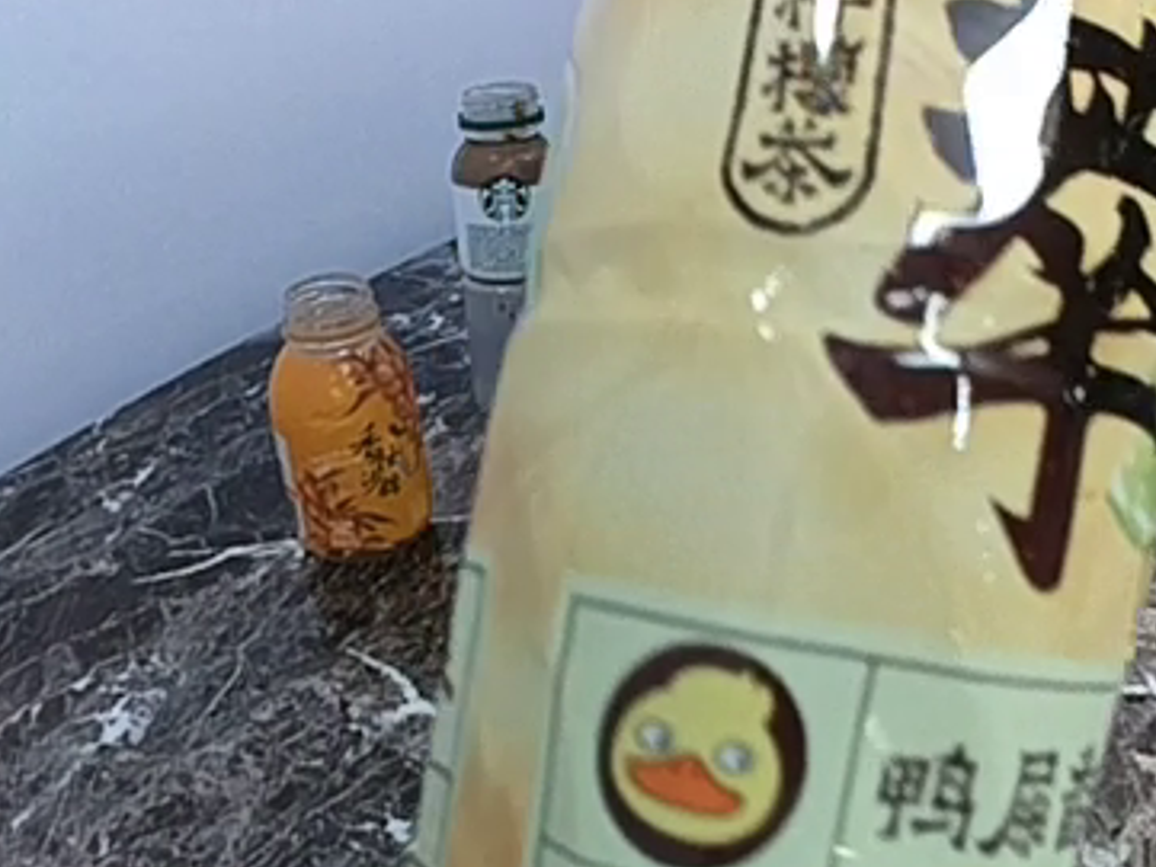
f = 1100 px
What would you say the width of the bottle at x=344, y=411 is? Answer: Somewhere near 6 centimetres.
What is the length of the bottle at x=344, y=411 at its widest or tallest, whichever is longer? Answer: It measures roughly 12 centimetres.
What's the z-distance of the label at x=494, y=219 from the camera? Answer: It's 50 centimetres away.
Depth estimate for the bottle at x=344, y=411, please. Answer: The depth is 42 centimetres.
